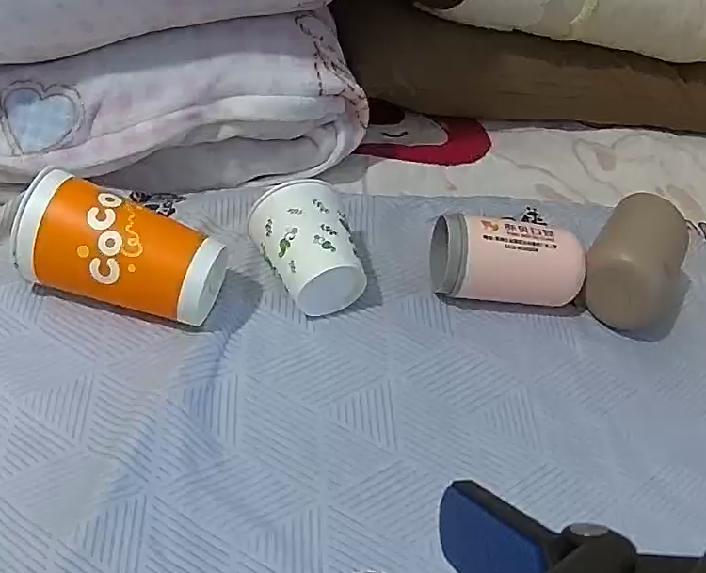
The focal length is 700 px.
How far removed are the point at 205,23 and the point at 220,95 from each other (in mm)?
66

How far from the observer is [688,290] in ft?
1.975

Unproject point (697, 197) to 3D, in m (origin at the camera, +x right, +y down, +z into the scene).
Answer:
(0.407, -0.106, 0.749)

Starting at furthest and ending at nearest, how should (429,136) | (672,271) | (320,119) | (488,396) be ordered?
(429,136), (320,119), (672,271), (488,396)

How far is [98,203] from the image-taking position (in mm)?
445

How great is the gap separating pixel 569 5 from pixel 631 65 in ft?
0.470

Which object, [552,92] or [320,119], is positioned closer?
[320,119]

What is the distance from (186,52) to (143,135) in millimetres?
77

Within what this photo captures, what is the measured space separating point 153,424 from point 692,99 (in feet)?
2.434

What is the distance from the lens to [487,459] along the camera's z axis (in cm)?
44.1

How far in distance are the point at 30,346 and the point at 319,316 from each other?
0.205m

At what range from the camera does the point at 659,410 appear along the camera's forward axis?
49.4 centimetres

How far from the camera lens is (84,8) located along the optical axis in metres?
0.461

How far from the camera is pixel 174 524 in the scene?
37.1 cm

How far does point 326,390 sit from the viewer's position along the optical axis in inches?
18.07

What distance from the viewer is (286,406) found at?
17.53 inches

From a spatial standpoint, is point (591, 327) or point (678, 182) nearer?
point (591, 327)

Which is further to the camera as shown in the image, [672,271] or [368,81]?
[368,81]

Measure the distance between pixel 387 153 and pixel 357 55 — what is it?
105 mm

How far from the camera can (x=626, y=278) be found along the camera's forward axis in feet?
1.673

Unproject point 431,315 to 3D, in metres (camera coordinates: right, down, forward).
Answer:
(0.059, 0.021, 0.524)

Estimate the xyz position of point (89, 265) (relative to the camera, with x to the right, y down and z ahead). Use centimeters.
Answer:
(-17.1, -1.5, 43.8)

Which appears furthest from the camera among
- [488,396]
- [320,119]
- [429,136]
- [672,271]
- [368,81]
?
[429,136]
